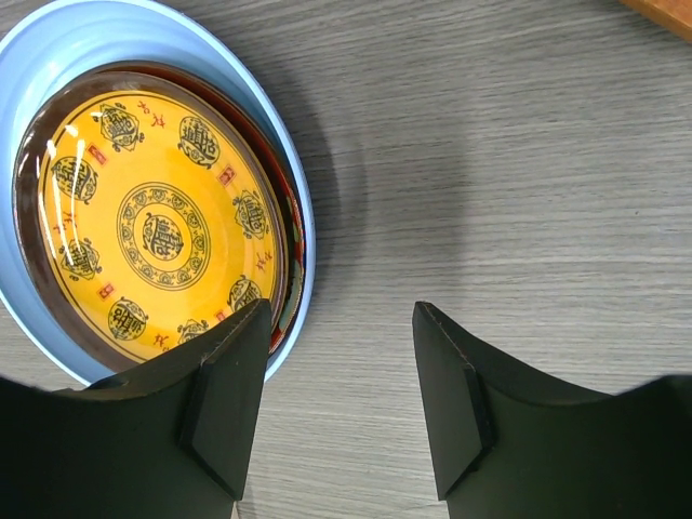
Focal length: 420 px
Q: Can you tell if the point at (269, 20) is more than 0.1 m away from the camera?
A: yes
Q: Would you say the point at (595, 316) sits under 0.1 m away from the camera?
A: no
Q: Between the point at (251, 254) and the point at (269, 20), how far is it (metres)?
A: A string stretched from the point at (269, 20) to the point at (251, 254) would measure 0.102 m.
